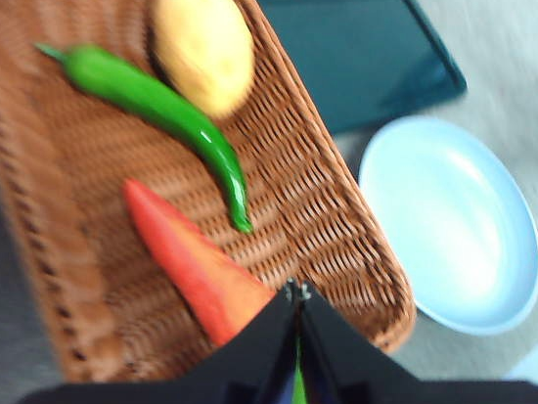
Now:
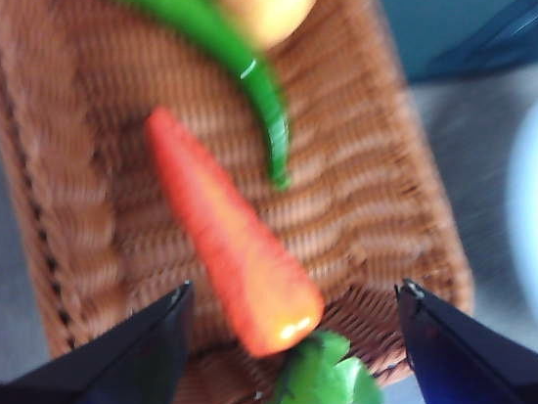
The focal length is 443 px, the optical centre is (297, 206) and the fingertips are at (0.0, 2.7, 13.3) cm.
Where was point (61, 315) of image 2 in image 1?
[75, 354]
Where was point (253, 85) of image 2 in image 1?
[211, 151]
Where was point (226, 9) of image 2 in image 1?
[182, 93]
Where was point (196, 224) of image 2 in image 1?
[177, 267]
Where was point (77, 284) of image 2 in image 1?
[86, 328]
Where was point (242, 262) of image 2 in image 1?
[221, 291]
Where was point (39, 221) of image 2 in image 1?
[51, 276]
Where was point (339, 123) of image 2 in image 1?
[284, 173]
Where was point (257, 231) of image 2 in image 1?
[229, 265]
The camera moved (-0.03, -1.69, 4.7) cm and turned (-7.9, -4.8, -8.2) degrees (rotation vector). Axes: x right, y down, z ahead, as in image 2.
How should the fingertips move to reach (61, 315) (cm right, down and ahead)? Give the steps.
In image 1: (75, 354)
Lens distortion: small
With the camera's turn undone = (75, 354) rotated by (7.9, 4.8, 8.2) degrees = (112, 257)
Shift in y = 257 - 315 = -58 px
Pixels from centre = 257 - 206 = 51 px
Depth = (focal length * move down - pixels from centre * move ahead) / shift = (443 * (-1.69) - 51 * 4.7) / (-58) = (-748.67 - 239.7) / (-58) = -988.37 / (-58) = 17.0 cm
Right of the camera = (x - centre x) * depth / focal length = (61 - 297) * 17.0 / 443 = -9.1 cm
Down from the camera = (y - centre y) * depth / focal length = (315 - 206) * 17.0 / 443 = 4.2 cm
Offset = (right, down, depth) - fingertips = (-9.1, 4.2, 17.0) - (0.0, 2.7, 13.3) = (-9.1, 1.5, 3.7) cm
Between the fingers? no
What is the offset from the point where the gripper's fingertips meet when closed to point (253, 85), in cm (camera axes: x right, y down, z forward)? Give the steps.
In image 1: (211, 151)
Lens distortion: small
With the camera's turn undone = (211, 151) rotated by (7.9, 4.8, 8.2) degrees = (260, 79)
Shift in x = 260 - 253 = 7 px, too small to triangulate
Depth by eye ~ 25.1 cm
Right of the camera = (x - centre x) * depth / focal length = (253 - 297) * 25.1 / 443 = -2.5 cm
Down from the camera = (y - centre y) * depth / focal length = (85 - 206) * 25.1 / 443 = -6.9 cm
Offset = (right, down, depth) - fingertips = (-2.5, -6.9, 25.1) - (0.0, 2.7, 13.3) = (-2.5, -9.6, 11.8) cm
Between the fingers? no
